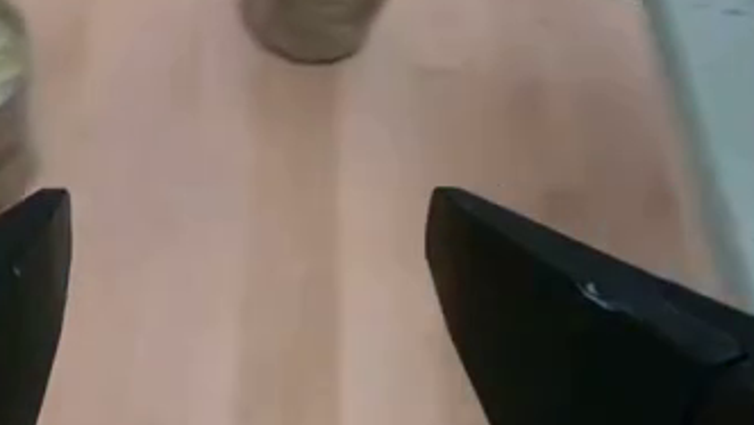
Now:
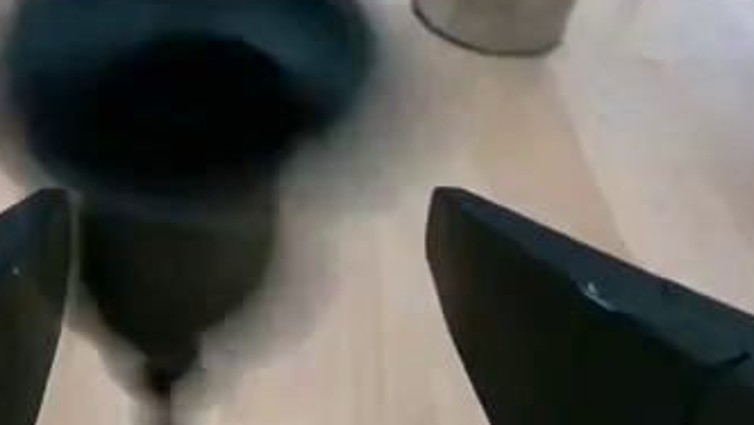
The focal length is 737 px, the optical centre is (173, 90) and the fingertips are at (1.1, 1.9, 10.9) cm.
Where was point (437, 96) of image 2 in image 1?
[241, 108]
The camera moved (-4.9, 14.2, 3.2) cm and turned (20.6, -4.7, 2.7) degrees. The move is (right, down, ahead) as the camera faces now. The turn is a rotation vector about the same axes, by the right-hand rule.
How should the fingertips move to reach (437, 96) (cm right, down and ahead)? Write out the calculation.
In image 1: (241, 108)
Lens distortion: small
Corrected for the turn = (241, 108) rotated by (-20.6, 4.7, -2.7) degrees = (319, 385)
Parallax in y = 385 - 96 = 289 px
Pixels from centre = 385 - 90 = 295 px
Depth = (focal length * move down - pixels from centre * move ahead) / parallax = (737 * 14.2 - 295 * 3.2) / 289 = (10465.4 - 944) / 289 = 9521.4 / 289 = 32.9 cm
Right of the camera = (x - centre x) * depth / focal length = (437 - 173) * 32.9 / 737 = 11.8 cm
Down from the camera = (y - centre y) * depth / focal length = (96 - 90) * 32.9 / 737 = 0.3 cm
Offset = (right, down, depth) - fingertips = (11.8, 0.3, 32.9) - (1.1, 1.9, 10.9) = (10.7, -1.6, 22.0) cm
Between the fingers? no
